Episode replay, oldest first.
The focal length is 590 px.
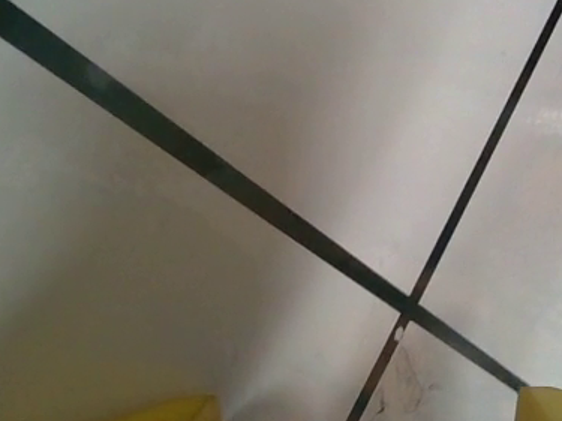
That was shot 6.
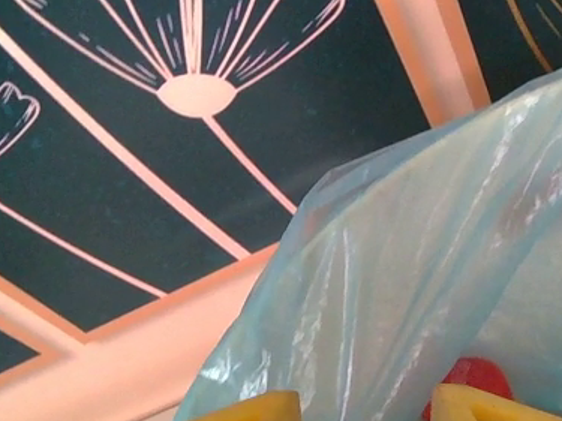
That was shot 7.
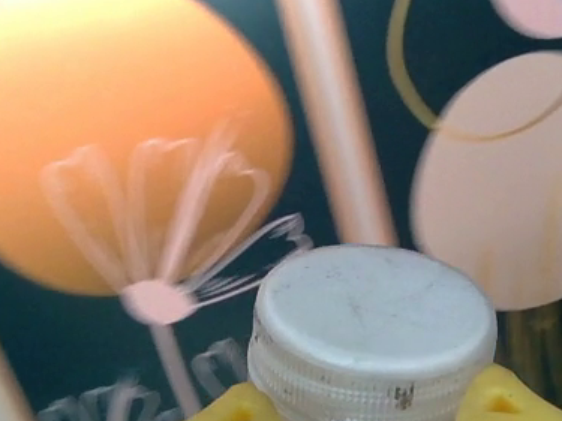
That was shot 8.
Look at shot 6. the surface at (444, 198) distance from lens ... 123 millimetres.
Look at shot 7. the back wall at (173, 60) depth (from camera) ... 334 millimetres.
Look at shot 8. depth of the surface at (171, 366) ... 544 millimetres.
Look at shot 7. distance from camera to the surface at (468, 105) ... 376 millimetres.
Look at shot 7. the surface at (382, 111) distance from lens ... 372 millimetres.
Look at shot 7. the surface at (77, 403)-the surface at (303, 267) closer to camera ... The surface at (303, 267).
